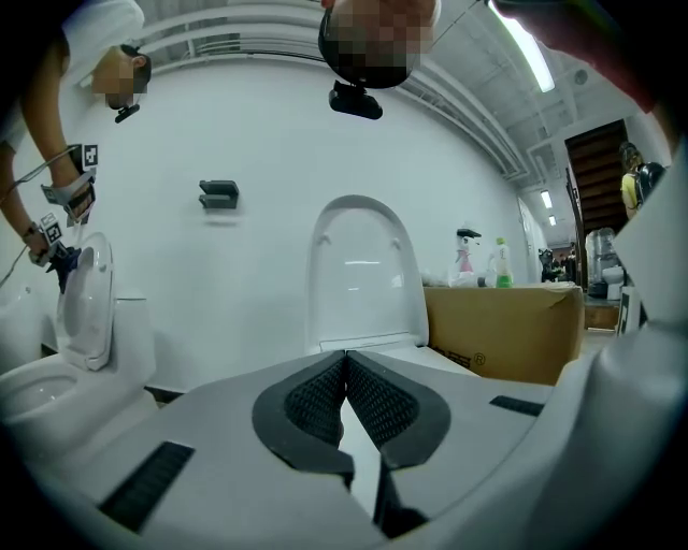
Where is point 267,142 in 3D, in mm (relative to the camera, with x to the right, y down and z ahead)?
(-439, -753, 727)

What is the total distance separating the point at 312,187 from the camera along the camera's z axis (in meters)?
0.811

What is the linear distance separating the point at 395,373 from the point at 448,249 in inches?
55.30

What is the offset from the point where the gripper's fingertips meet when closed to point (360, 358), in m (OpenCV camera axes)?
(0.003, 0.001, -0.015)

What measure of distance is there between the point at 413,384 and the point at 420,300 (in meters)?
0.509

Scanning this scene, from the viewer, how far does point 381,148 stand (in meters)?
0.990

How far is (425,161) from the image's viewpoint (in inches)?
45.42

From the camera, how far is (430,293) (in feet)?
1.728

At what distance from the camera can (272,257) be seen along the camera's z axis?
737mm

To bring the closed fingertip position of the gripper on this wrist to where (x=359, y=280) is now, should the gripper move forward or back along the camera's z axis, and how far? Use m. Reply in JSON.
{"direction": "forward", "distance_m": 0.423}

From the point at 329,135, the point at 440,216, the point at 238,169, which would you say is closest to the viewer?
the point at 238,169

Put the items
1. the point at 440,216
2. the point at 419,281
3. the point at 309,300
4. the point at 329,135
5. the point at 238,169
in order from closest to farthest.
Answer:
the point at 309,300 → the point at 419,281 → the point at 238,169 → the point at 329,135 → the point at 440,216

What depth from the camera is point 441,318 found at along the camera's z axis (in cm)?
47.1

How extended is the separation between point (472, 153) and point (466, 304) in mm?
2535

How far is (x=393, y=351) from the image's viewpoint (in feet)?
1.467

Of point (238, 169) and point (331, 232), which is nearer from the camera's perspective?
point (331, 232)

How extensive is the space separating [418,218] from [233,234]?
1.154m

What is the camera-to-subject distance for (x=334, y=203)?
541 mm

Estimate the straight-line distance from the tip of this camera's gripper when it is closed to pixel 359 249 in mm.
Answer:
468

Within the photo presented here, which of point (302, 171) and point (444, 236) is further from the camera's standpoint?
point (444, 236)

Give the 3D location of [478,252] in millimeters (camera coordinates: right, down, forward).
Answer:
(1375, -204, 1356)

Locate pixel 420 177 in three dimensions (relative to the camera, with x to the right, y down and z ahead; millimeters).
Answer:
(619, -765, 1112)

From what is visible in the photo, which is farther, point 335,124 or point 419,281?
point 335,124

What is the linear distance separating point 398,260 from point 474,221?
58.91 inches

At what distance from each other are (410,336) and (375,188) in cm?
88.0

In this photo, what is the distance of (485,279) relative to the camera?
1.748 ft

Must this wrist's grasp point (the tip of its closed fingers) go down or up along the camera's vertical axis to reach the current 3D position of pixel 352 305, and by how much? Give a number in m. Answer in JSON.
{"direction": "down", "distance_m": 0.051}
